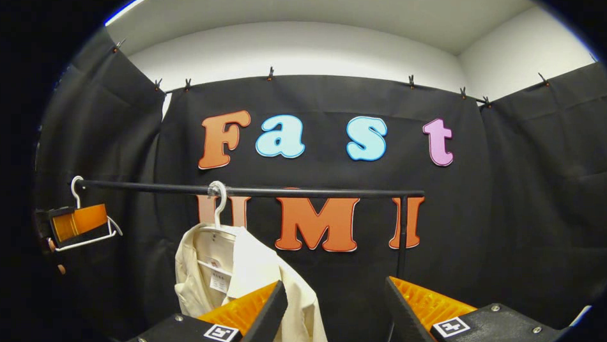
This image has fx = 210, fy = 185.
Estimate the camera's range to the cream jacket at (250, 282).
Measured from the camera, the cream jacket at (250, 282) is 244 millimeters away.
depth of the black rail at (276, 192)
The black rail at (276, 192) has a depth from the camera of 387 millimeters.
2000 millimeters — is the spot at pixel (306, 147) closer than that to the camera?
yes
In this picture, how far from the camera is the spot at pixel (491, 132)?
From the viewpoint of this photo, the spot at pixel (491, 132) is 905 millimeters away.
Need depth of the spot at pixel (316, 240) from the camera.
From the viewpoint of this photo, the spot at pixel (316, 240) is 867 millimeters away.
What's the spatial distance between the spot at pixel (306, 147) and the cream jacket at (250, 282)?
The spot at pixel (306, 147) and the cream jacket at (250, 282) are 804 millimeters apart.
How far is the spot at pixel (453, 165) to the black rail at (276, 192)?
A string stretched from the spot at pixel (453, 165) to the black rail at (276, 192) would measure 1021 millimeters.
